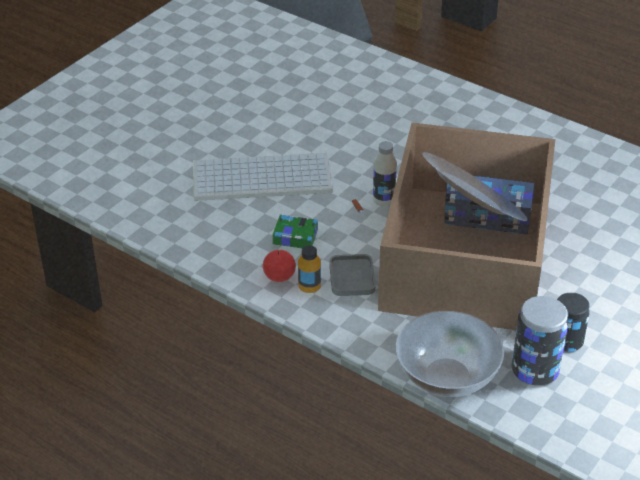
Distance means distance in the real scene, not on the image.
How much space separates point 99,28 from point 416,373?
3.073m

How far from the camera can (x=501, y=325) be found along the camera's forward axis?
2.468 m

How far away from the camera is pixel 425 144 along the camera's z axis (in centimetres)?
270.9

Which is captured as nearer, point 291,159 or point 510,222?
point 510,222

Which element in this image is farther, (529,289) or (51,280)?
(51,280)

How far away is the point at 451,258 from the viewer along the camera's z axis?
93.82 inches

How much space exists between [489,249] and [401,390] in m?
0.424

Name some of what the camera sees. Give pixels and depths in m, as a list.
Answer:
- tray [352, 275]: 2.583 m

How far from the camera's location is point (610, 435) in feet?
7.451

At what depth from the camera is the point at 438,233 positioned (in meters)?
2.680

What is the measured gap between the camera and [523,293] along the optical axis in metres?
2.404

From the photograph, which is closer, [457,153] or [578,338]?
[578,338]

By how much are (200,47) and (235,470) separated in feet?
3.637

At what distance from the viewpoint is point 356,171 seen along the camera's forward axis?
111.96 inches

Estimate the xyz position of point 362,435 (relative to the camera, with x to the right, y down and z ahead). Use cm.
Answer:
(11.5, 53.0, 348.3)

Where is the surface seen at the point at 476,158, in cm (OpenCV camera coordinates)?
(33.0, -17.2, 270.6)

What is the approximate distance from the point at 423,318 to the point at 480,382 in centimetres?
19.0

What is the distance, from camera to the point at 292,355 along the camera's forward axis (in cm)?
371.0
